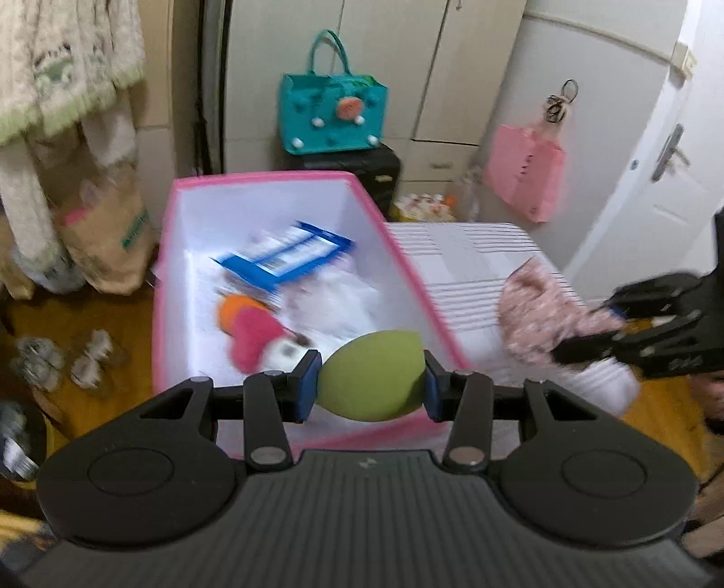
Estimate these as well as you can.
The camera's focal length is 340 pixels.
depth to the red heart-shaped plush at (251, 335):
27 cm
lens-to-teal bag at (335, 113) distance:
83 cm
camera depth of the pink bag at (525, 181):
102 cm
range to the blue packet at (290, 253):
33 cm
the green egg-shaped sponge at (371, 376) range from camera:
13 cm
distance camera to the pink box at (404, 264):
29 cm
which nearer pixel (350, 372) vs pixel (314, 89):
Pixel (350, 372)
